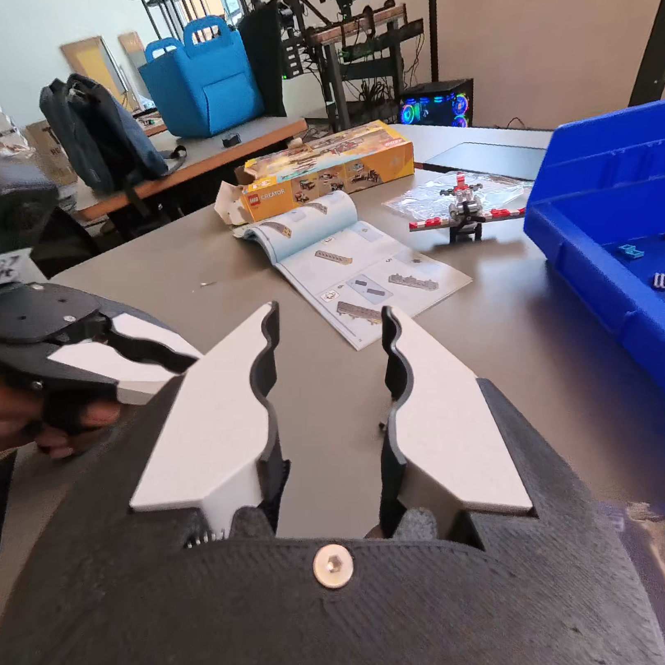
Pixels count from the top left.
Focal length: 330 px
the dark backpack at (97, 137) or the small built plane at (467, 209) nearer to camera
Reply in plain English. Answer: The small built plane is the nearer one.
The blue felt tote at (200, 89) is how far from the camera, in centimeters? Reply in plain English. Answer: I'd say 122.5 cm.
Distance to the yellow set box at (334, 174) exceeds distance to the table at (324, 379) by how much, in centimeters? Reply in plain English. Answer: Close to 24.5 cm.
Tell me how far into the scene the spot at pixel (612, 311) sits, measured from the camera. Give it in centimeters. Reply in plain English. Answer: The depth is 19.0 cm.
